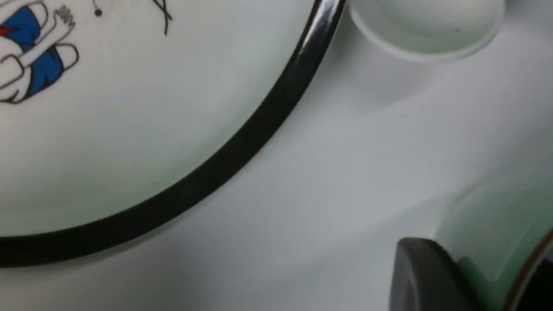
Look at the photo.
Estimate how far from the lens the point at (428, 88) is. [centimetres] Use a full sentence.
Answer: The camera is separated from the point at (428, 88) by 16.3 centimetres.
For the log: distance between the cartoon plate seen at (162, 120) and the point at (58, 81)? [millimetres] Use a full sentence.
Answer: The Euclidean distance from the cartoon plate seen at (162, 120) to the point at (58, 81) measures 32 millimetres.
